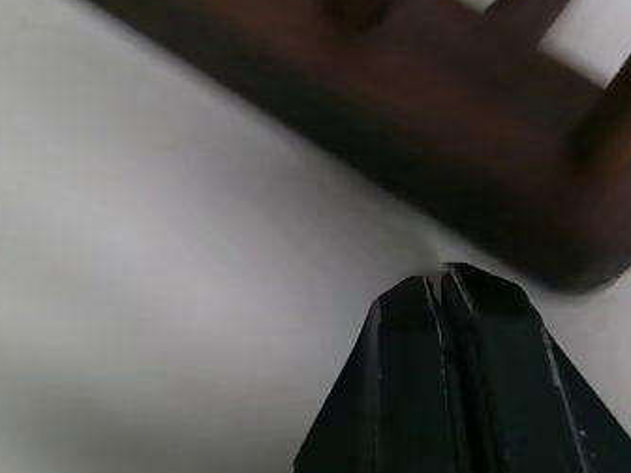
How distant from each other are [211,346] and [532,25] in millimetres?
68

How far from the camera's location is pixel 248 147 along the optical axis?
0.112m

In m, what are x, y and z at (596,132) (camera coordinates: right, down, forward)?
(0.034, -0.013, 0.087)

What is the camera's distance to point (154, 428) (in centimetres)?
9.8

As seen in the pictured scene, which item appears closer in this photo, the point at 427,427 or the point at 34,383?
the point at 427,427

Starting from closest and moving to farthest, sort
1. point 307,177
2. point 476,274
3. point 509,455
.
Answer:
point 509,455
point 476,274
point 307,177

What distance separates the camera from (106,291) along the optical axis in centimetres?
10.4

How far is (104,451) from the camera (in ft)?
0.318

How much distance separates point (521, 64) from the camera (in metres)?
0.098

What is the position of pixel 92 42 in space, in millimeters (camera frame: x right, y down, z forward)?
(-34, -30, 117)

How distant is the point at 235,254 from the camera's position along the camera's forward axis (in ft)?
0.350

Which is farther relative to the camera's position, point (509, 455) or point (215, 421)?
point (215, 421)

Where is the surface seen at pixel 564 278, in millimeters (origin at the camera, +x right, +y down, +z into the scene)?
(34, 6, 98)

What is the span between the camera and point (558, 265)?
0.096 metres

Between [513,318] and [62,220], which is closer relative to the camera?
[513,318]

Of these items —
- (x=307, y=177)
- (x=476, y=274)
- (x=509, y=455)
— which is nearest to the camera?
(x=509, y=455)

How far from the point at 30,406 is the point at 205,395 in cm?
2.2

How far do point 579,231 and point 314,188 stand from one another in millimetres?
39

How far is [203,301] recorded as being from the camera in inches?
4.10

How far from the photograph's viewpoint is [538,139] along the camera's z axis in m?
0.093

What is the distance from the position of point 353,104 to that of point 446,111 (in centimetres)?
1.2

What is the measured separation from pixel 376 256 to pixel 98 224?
0.040 metres

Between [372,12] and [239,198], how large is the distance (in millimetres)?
33
